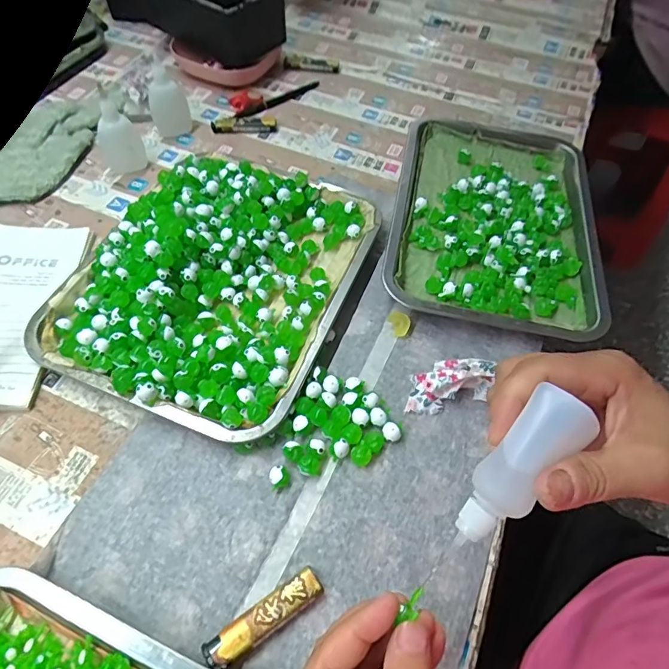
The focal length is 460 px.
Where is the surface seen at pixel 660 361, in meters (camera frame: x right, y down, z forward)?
(0.786, 0.066, 1.108)

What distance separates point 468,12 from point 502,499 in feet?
2.285

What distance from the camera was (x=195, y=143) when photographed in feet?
1.851

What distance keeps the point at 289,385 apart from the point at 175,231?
175 millimetres

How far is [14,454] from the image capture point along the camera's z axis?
355 mm

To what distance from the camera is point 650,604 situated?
1.074ft

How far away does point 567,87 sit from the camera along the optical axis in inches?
21.93

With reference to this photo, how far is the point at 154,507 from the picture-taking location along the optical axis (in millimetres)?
338

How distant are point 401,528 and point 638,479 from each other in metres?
0.177

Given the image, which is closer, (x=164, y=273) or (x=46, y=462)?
(x=46, y=462)

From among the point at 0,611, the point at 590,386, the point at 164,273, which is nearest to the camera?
the point at 590,386

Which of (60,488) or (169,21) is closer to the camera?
(60,488)

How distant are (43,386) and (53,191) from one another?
244mm

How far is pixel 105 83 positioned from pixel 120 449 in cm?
52.6

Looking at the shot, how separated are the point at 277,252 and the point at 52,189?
0.267 m

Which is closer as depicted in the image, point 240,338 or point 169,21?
point 240,338

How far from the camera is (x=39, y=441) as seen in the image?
361mm

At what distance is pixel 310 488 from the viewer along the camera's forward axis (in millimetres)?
349

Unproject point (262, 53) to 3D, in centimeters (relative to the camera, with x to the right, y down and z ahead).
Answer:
(-9.5, -37.0, 60.6)

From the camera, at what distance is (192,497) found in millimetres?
343

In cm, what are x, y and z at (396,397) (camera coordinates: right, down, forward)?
(5.3, 5.4, 39.3)

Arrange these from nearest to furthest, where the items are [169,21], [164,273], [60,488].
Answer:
[60,488]
[164,273]
[169,21]

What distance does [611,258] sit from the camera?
1.243 meters
